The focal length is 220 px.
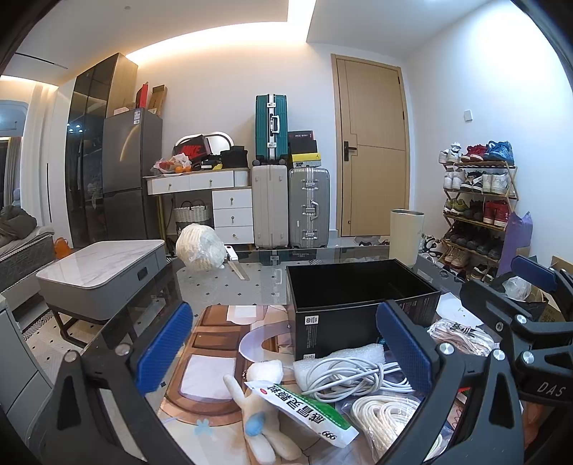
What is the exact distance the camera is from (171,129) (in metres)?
1.973

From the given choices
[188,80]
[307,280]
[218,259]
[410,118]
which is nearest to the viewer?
[307,280]

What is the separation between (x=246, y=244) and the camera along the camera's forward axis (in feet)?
6.185

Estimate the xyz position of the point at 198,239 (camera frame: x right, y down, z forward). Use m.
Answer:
(-0.187, 0.003, 0.450)

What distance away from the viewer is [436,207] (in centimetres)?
188.5

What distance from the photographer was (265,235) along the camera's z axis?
6.109ft

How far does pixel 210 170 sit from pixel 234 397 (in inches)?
71.02

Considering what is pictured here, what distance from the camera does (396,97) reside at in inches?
77.94

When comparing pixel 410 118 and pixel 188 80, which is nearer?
pixel 188 80

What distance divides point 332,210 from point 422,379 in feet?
7.654

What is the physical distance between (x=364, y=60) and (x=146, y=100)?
2.517m

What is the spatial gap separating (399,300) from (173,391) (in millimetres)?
252

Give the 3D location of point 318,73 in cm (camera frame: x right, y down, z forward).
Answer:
(36.4, -179.1, 189.6)

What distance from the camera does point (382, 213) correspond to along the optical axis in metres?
2.361

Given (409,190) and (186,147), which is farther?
(409,190)

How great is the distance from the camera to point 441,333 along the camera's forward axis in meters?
0.191

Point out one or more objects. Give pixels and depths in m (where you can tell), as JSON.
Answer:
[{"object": "small cream plush doll", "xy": [263, 408], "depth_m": 0.139}, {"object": "cluttered glass-topped bench", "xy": [222, 275]}]

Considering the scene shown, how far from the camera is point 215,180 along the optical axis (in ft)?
5.638
